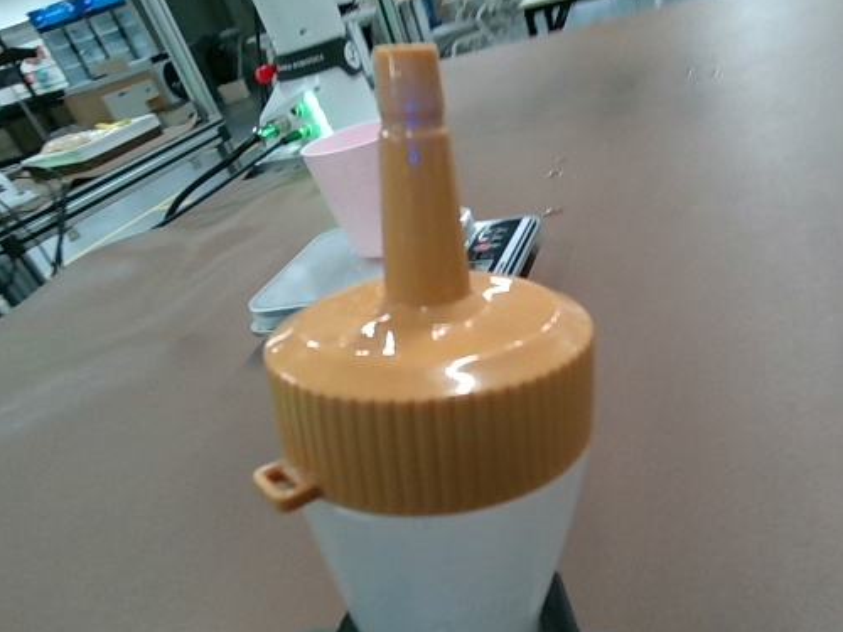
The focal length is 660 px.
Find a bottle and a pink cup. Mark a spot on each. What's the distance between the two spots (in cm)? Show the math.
Bottle: at (432, 385), depth: about 8.4 cm
Pink cup: at (343, 160), depth: about 42.7 cm
Gap in the image plane: about 17.2 cm
Depth gap = 42.7 - 8.4 = 34.3 cm
Straight-line distance = sqrt(gap in the image plane^2 + depth gap^2) = sqrt(17.2^2 + 34.3^2) = 38.4 cm
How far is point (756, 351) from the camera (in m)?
0.344
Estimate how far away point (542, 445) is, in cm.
9.0
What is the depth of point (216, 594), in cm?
29.5
